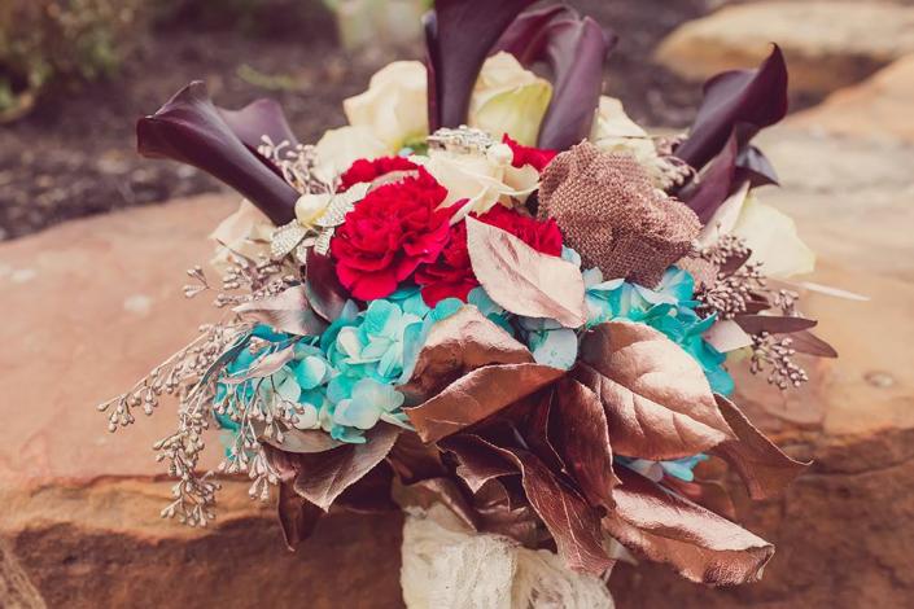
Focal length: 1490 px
(1) Find the depth of the burlap flower at x=616, y=214.
Solution: 770 millimeters
(2) The blue hydrangea at x=339, y=367 — how long is it?
Solution: 134 millimeters
(3) Looking at this picture, how long is the burlap flower at x=616, y=214?
Solution: 83 millimeters
(4) Work out how far the copper-toned foliage at x=683, y=534 is from the camera's viewpoint.
Solution: 729 millimeters
